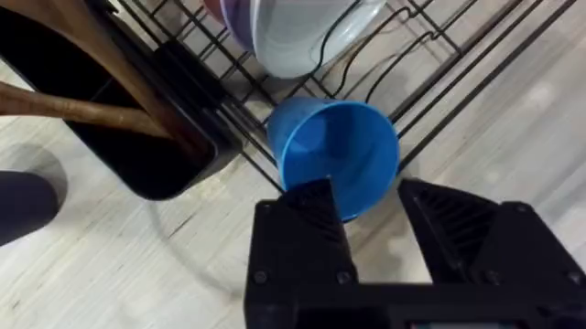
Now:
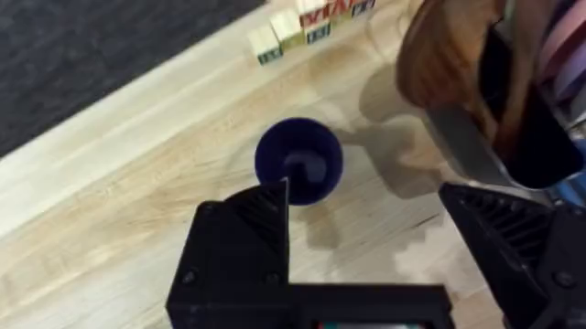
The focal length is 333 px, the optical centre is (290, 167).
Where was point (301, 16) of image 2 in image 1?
out of view
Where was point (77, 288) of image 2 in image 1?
out of view
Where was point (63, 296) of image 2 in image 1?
out of view
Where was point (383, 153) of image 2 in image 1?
hidden
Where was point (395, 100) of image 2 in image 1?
hidden
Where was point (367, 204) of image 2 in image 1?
[115, 222]
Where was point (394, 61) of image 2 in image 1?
hidden
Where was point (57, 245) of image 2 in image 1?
out of view
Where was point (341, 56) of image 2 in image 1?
hidden
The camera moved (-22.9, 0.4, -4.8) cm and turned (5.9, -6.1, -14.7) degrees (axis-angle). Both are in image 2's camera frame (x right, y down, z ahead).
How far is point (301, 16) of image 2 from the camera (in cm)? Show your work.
In image 1: out of view, so can't triangulate
Estimated depth: about 34.5 cm
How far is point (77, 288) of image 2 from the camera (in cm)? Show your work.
In image 1: out of view, so can't triangulate
Estimated depth: about 39.5 cm
